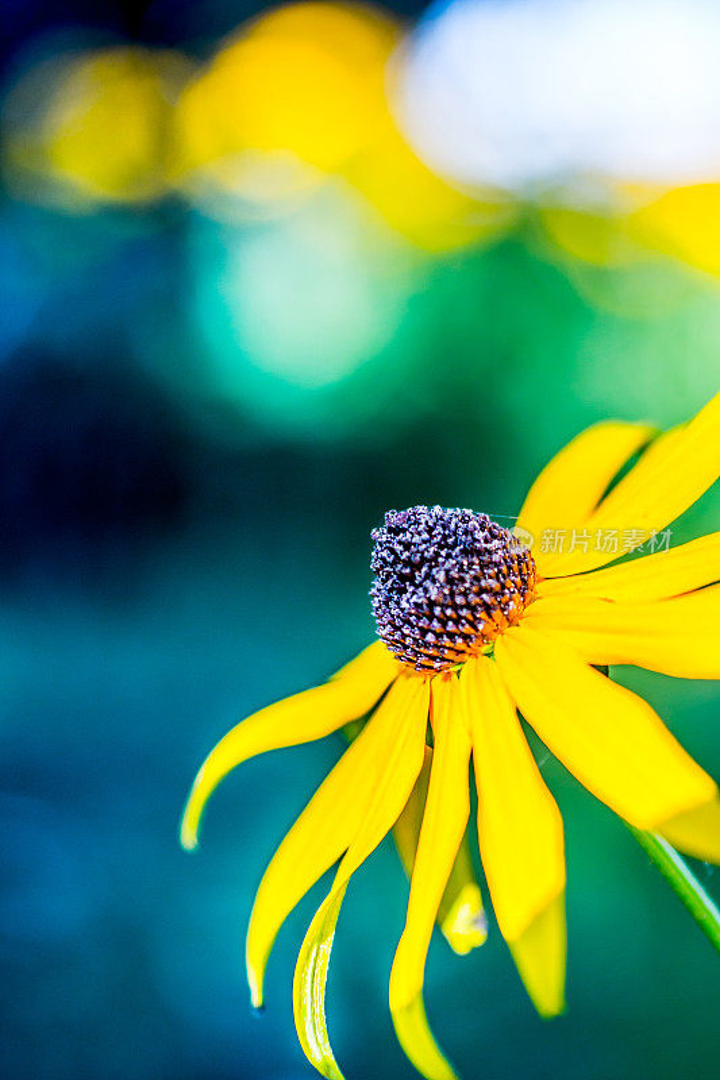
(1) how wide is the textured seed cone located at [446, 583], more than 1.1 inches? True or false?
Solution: False.
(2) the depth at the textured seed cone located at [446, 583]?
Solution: 0.116 metres.
